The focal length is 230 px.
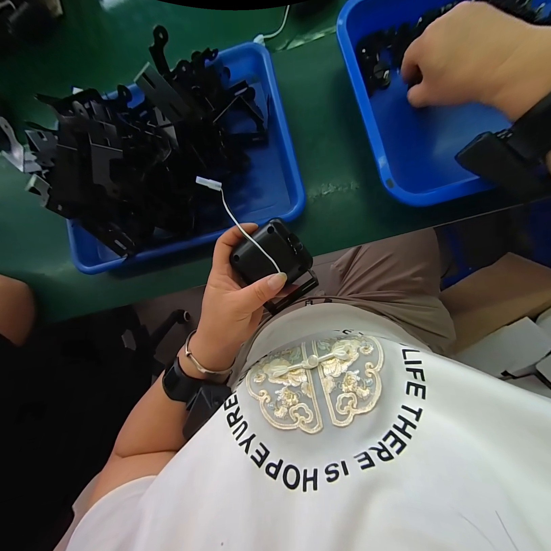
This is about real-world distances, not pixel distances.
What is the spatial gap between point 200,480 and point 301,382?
0.104 meters

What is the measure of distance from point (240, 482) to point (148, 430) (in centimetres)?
16.2

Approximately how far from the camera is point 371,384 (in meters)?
0.194

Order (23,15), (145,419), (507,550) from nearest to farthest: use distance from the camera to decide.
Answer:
(507,550) → (145,419) → (23,15)

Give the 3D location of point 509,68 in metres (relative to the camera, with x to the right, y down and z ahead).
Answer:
(0.183, -0.162, 0.182)

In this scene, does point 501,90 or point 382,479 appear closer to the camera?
point 382,479

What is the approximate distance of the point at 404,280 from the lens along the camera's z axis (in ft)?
1.540

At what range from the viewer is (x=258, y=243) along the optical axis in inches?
8.95

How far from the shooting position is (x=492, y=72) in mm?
190

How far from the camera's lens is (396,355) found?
203mm

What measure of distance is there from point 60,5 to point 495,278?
1066mm

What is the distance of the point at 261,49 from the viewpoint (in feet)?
0.983

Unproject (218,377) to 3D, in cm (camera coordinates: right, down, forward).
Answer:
(-6.5, 11.7, 26.6)

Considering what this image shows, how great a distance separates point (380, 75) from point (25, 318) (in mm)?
588

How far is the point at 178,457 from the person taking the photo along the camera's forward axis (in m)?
0.190

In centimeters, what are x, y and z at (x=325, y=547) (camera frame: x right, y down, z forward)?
(2.8, 15.1, 12.8)

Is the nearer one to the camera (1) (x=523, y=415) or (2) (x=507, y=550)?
(2) (x=507, y=550)

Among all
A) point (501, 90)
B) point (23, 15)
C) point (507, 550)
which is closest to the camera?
point (507, 550)

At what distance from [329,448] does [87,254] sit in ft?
1.249

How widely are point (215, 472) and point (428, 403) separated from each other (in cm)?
16.6

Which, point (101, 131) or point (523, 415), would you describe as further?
point (101, 131)

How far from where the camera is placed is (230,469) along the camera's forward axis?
0.549 feet

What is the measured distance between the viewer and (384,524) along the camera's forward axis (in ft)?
0.419
